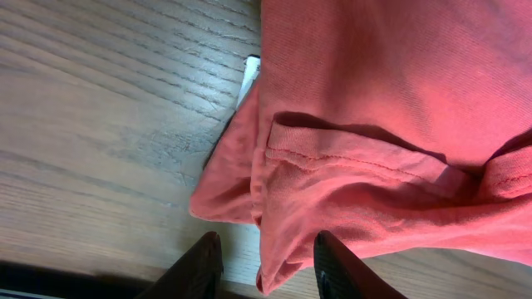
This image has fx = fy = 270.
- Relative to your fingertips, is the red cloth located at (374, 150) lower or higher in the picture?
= higher
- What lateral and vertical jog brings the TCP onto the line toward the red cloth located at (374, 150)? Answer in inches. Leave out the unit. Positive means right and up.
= [+2.3, +0.3]
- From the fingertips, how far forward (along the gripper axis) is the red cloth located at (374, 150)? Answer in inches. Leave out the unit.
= 2.3
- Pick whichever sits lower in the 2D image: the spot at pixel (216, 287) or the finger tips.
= the spot at pixel (216, 287)
